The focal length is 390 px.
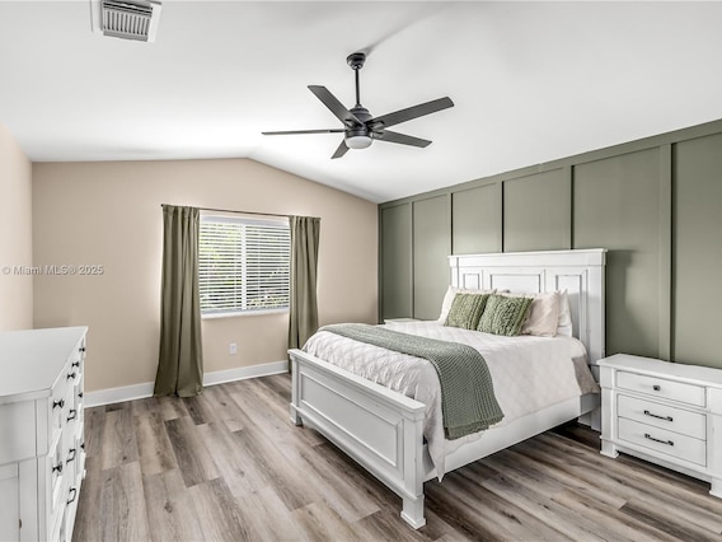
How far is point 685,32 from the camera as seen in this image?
6.81 feet

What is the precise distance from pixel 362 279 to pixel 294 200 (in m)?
1.54

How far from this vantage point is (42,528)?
4.46 ft

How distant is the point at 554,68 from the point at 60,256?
445cm

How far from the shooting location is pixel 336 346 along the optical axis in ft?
10.2

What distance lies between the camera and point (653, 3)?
75.4 inches

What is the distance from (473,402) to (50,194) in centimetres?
417

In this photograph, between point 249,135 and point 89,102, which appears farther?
point 249,135

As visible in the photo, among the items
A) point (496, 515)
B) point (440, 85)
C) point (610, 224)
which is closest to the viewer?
point (496, 515)

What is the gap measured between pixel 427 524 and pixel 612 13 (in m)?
2.78

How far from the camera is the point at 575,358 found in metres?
3.28

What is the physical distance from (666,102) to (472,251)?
2.22m

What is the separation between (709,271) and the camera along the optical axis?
113 inches

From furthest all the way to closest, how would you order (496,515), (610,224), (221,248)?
(221,248)
(610,224)
(496,515)

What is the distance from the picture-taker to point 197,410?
3.79 meters

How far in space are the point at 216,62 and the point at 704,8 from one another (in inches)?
99.1

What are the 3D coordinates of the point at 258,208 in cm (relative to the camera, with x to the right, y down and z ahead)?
(-129, -79, 489)

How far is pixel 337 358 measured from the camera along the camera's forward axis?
3021mm

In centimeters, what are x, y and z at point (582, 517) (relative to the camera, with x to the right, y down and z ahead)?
(122, 135, 221)

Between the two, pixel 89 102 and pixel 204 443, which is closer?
pixel 89 102

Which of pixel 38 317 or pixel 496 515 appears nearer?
pixel 496 515

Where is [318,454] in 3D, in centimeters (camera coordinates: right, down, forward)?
(-32, 135, 290)

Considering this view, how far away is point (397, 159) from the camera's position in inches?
167
